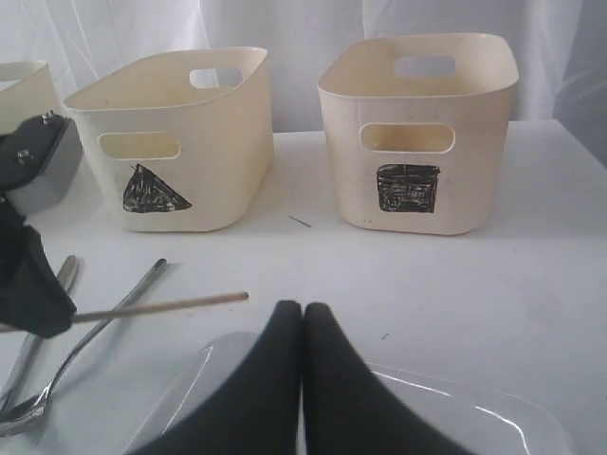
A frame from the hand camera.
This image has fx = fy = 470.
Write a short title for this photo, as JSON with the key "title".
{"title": "Robot Workspace on a Pale Tabletop"}

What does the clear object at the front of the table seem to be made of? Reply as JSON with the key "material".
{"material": "clear plastic or glass"}

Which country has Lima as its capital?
Lima is the capital of Peru.

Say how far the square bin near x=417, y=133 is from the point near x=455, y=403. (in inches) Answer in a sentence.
I'd say 14 inches.

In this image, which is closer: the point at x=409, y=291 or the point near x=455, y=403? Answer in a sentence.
That's the point near x=455, y=403.

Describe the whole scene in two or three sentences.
Several cream-coloured bins with cut-out handles stand along the back of a pale tabletop, and two of them have black patches on the front. At the left, a black gripper is near a thin stick, with long-handled utensils lying on the table. A clear, see-through object sits at the front, partly hidden by a dark shape at the bottom edge.

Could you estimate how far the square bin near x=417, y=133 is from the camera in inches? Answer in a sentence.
It's about 23 inches away.

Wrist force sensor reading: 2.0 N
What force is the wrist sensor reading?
The wrist sensor is reading 2.0 N.

